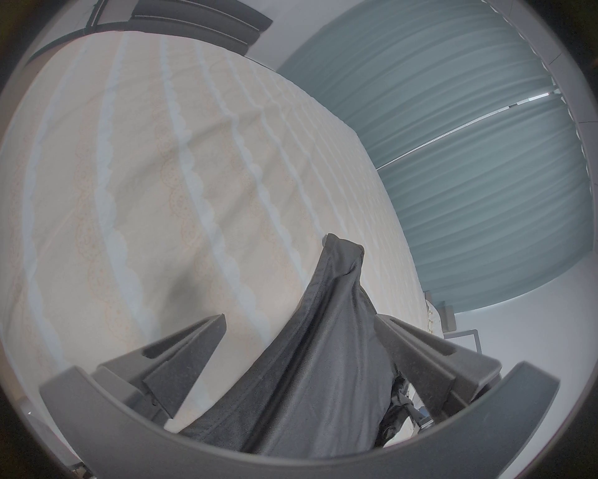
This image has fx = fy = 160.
Query: What is the distance between the camera and the spot at column 302, row 118? Answer in cm. Spell it out.
Result: thirty-six centimetres
Query: The spot at column 248, row 178 and the spot at column 372, row 252: which one is nearer to the camera?
Result: the spot at column 248, row 178
Query: Depth estimate for the spot at column 185, row 303, please. Answer in cm. Spell it out.
Result: nine centimetres
Query: what depth is the spot at column 420, row 217 at
Answer in cm. Spell it out.
Result: one hundred eighteen centimetres
